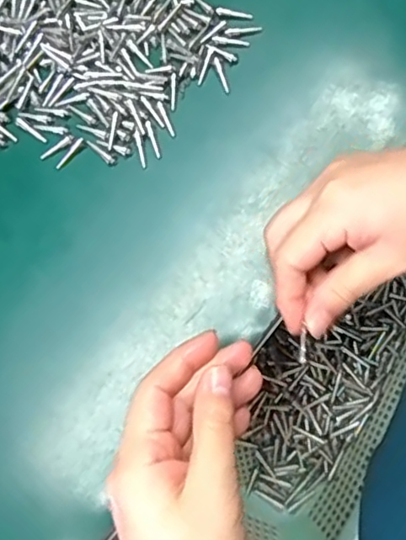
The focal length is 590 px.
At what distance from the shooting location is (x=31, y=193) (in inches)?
14.63

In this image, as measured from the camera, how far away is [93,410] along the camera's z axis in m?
0.35

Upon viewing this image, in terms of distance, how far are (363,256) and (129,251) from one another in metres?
0.14

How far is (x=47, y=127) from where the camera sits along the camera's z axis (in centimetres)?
37.3

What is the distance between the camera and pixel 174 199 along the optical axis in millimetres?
362

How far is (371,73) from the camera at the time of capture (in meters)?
0.36

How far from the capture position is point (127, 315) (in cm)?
35.9

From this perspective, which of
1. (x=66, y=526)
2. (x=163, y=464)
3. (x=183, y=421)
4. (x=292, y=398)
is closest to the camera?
(x=163, y=464)

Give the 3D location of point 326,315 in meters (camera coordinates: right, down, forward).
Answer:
(0.063, 0.022, 0.304)

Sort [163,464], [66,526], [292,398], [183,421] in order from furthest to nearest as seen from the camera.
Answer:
[292,398] → [66,526] → [183,421] → [163,464]

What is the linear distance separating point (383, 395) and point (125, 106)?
28.1 cm

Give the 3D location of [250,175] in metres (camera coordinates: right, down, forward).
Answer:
(0.030, -0.059, 0.359)

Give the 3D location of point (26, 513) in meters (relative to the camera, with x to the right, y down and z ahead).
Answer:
(-0.097, 0.132, 0.356)

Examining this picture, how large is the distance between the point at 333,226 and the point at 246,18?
0.17 m

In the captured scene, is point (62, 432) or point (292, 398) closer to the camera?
point (62, 432)

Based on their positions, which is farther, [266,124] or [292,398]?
[292,398]

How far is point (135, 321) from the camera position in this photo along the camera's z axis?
359 millimetres

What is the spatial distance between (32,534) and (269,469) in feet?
0.62

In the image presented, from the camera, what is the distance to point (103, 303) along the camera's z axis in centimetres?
36.0

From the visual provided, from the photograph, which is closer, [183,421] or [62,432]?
[183,421]

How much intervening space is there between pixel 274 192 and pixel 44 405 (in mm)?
183

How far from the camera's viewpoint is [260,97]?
366 millimetres

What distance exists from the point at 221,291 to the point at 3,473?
15.9 centimetres
